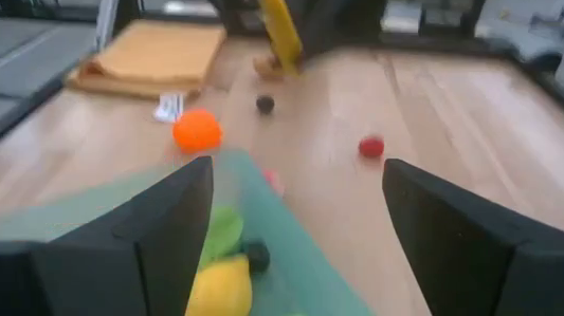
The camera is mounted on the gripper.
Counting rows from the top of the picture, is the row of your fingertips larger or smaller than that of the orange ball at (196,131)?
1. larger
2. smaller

1

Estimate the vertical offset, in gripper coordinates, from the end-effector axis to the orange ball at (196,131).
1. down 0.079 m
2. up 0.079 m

1

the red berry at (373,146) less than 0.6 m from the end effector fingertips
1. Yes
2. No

1

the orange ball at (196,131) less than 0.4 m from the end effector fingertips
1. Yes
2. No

1

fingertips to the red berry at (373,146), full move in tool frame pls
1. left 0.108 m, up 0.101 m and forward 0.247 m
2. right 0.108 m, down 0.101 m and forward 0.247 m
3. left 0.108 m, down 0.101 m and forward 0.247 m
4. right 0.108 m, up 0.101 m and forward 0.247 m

2

